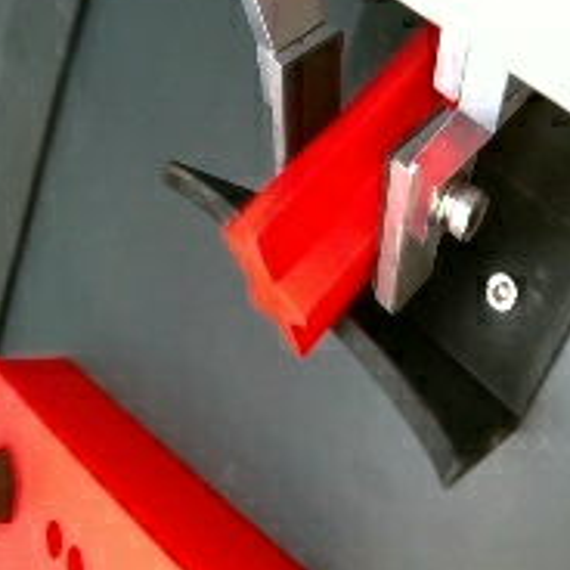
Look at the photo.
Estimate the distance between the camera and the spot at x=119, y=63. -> 31.8 centimetres.
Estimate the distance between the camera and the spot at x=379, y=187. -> 14.2 centimetres.
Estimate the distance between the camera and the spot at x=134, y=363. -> 29.6 centimetres.
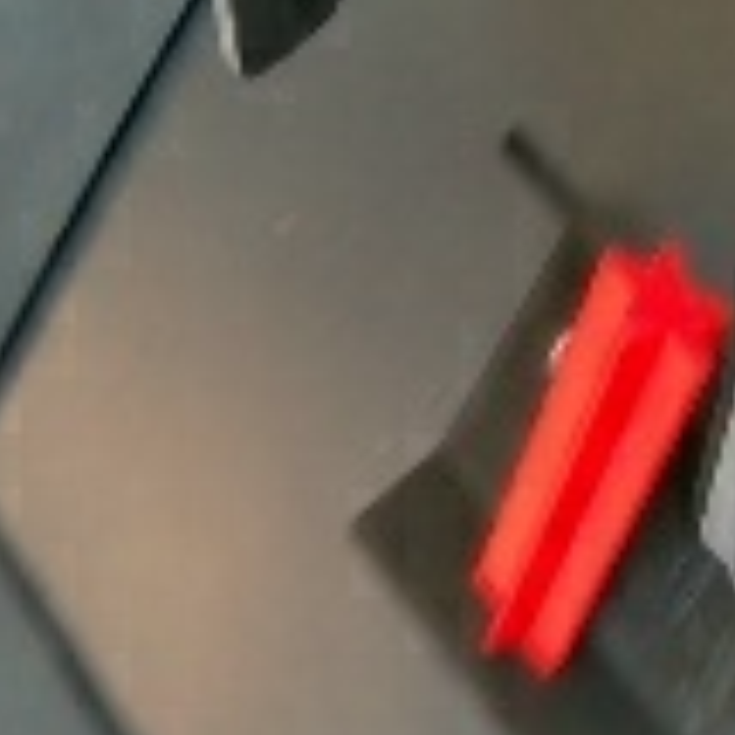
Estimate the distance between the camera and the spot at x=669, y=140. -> 34.4 centimetres.
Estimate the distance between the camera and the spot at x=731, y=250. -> 33.1 centimetres.
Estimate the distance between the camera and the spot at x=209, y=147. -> 42.3 centimetres.
